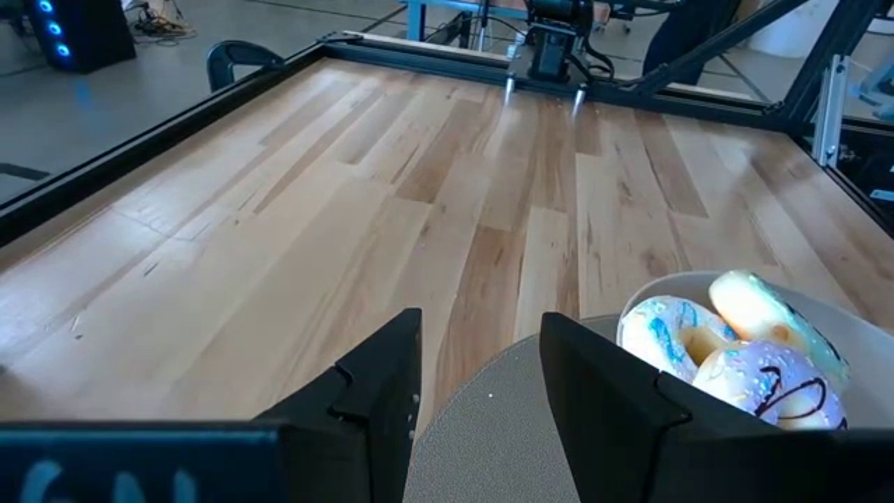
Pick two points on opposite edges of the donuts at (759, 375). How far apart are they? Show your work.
Real size ≈ 6.8 cm
Endpoints: (712, 352), (844, 416)
Size in pixels = sqrt((844 - 712)^2 + (416 - 352)^2) = 147 px
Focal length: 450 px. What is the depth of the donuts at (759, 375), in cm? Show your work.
Distance = focal length * real size / size in pixels = 450 * 6.8 / 147 = 20.8 cm
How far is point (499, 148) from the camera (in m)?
0.526
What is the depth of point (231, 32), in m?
3.506
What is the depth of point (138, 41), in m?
3.369
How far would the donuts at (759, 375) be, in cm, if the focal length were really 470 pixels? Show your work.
Distance = focal length * real size / size in pixels = 470 * 6.8 / 147 = 21.7 cm
